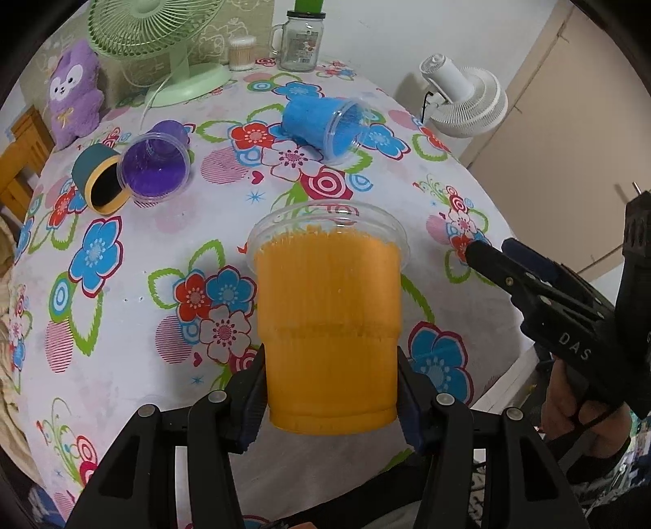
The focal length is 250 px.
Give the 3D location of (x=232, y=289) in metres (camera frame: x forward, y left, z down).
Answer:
(0.189, 0.076, 0.005)

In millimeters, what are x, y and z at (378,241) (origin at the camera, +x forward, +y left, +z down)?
(90, -18, -16)

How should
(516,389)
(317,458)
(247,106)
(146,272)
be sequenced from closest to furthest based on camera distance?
(317,458)
(146,272)
(247,106)
(516,389)

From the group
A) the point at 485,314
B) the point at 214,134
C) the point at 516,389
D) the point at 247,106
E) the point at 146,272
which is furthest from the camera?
the point at 516,389

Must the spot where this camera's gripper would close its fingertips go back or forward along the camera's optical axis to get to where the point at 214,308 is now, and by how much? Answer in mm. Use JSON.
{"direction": "forward", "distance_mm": 50}

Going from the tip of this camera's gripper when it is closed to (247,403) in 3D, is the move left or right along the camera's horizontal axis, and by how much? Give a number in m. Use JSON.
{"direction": "left", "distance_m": 0.027}

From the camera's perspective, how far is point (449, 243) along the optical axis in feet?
0.802

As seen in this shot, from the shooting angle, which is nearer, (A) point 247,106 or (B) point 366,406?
(B) point 366,406

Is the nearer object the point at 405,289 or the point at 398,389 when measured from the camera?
the point at 398,389

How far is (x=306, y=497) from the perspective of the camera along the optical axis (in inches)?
5.39

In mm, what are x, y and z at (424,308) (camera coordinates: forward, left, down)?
(210, -86, 22)

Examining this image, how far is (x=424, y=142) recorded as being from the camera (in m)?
0.316

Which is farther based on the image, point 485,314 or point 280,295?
point 485,314

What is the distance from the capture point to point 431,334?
20.2 cm

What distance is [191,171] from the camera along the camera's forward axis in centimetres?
22.6

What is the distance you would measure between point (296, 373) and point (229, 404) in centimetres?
2.6

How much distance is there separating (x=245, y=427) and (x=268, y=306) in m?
0.044

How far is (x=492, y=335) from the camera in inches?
8.38

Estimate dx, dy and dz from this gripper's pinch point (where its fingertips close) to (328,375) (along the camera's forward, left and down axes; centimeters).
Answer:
(-5.3, 0.0, -0.5)

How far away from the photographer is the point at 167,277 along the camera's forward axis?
0.597 ft

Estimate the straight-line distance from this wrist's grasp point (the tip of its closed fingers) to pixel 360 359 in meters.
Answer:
0.053

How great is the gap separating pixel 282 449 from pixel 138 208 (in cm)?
26.5

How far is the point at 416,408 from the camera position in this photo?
0.236ft

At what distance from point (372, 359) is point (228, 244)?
16.8 centimetres

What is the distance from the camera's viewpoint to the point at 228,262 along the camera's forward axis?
0.196 metres

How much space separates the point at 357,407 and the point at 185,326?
0.154m

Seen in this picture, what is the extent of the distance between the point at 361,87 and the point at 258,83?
192mm
